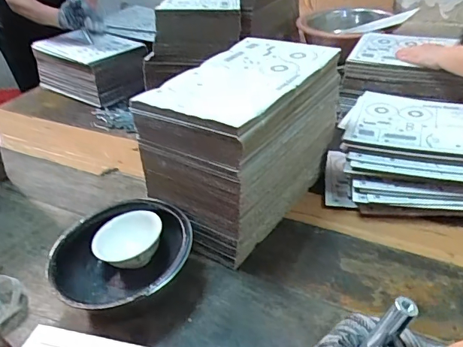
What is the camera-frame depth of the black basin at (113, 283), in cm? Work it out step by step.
Edge pixels: (50, 285), (190, 221)
Physical span parallel to the image plane ≈ 27.4 cm
Apparent span = √((190 - 50)² + (285 - 221)²) = 154 px
Focal length ≈ 440 px
Depth = focal length × physical span / apparent span = 440 × 27.4 / 154 = 78.3 cm
